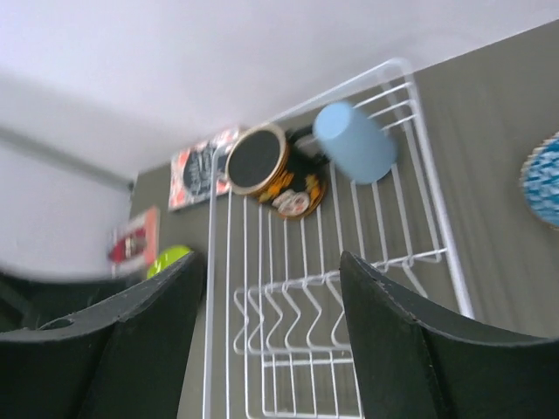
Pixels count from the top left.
- Using the pale blue cup as the origin, is the dish rack located at 288,367 up or down along the image's vertical axis?
A: up B: down
- B
- Is the pale blue cup thinner than 20 centimeters in width?
A: No B: Yes
- B
